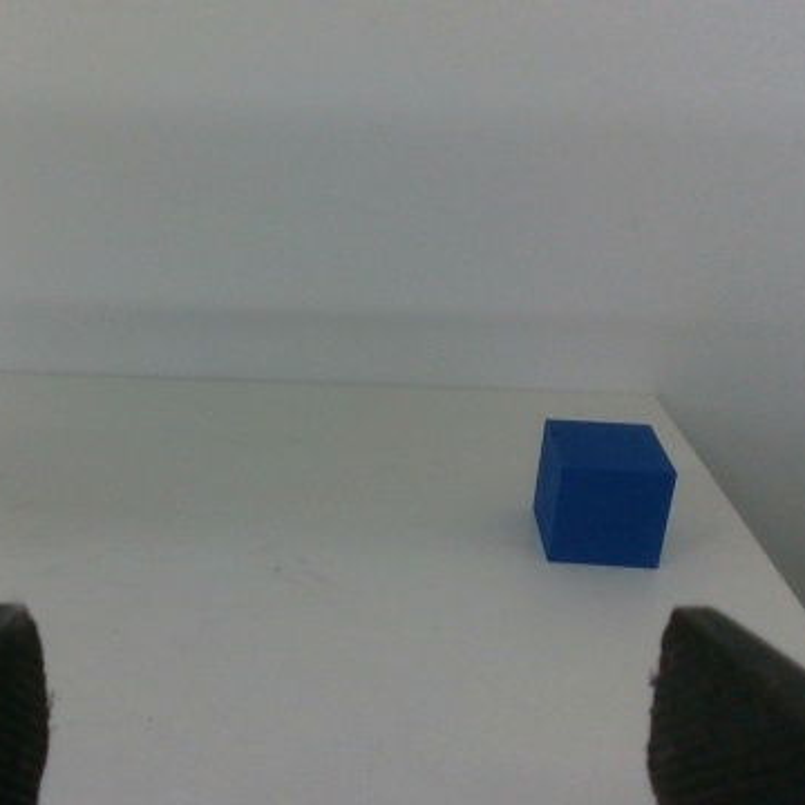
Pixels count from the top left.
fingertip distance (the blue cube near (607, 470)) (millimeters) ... 370
